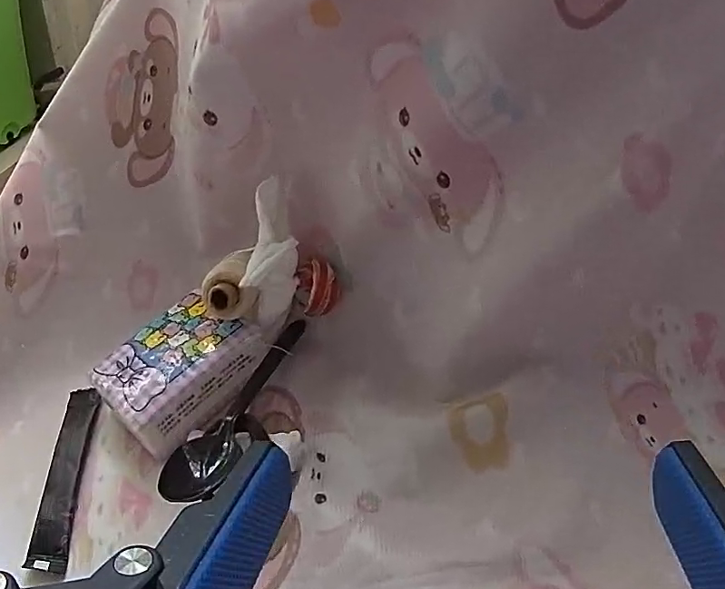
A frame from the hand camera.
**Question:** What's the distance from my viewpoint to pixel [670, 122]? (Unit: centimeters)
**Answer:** 16 centimeters.

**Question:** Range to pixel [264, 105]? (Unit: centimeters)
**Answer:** 23 centimeters.

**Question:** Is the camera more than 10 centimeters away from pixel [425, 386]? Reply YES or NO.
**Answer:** YES.

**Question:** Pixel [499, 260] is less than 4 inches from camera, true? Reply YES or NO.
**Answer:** NO.

